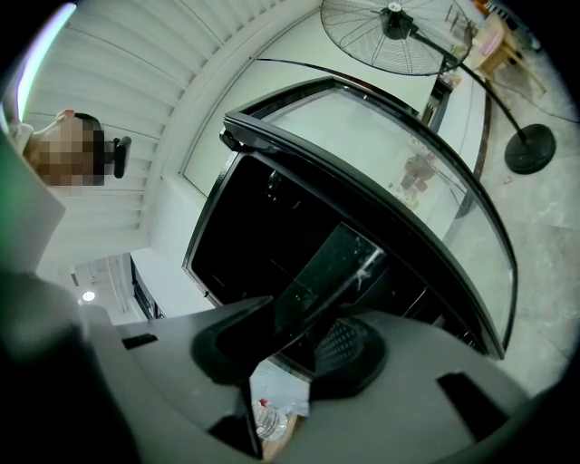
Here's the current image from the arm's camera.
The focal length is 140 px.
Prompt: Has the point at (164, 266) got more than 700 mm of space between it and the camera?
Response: yes

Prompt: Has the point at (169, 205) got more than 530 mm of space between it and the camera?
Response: yes

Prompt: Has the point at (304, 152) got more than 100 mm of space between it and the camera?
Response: yes

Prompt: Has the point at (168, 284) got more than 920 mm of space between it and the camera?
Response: yes

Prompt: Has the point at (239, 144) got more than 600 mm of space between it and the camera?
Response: no

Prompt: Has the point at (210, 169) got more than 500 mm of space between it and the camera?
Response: yes

